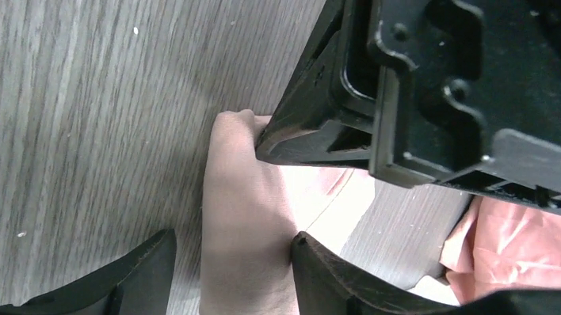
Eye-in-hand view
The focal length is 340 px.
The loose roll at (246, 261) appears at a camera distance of 0.142 metres.
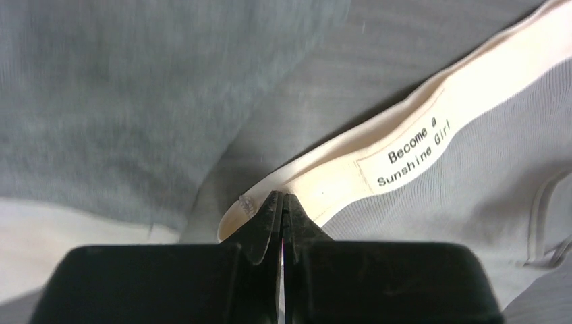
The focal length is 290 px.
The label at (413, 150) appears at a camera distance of 0.155 metres.
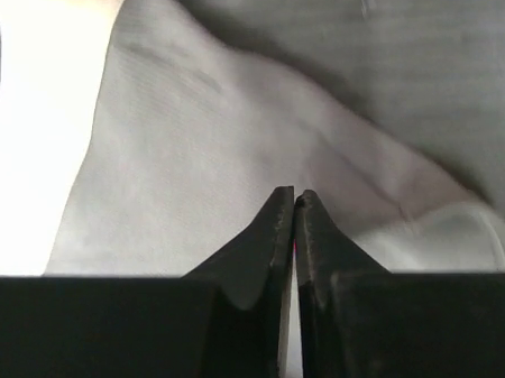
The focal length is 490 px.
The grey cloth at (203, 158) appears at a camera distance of 0.164 metres.
